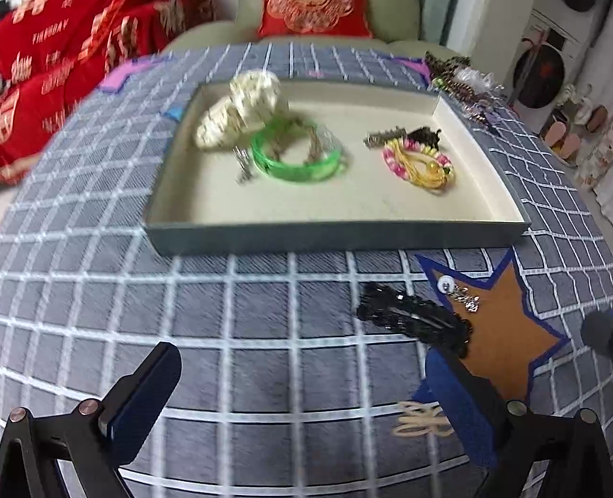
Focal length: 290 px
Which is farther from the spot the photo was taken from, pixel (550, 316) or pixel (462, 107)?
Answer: pixel (462, 107)
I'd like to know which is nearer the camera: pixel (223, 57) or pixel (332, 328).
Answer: pixel (332, 328)
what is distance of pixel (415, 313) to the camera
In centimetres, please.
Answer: 17.2 cm
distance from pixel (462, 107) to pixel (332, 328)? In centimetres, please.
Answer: 40.0 cm
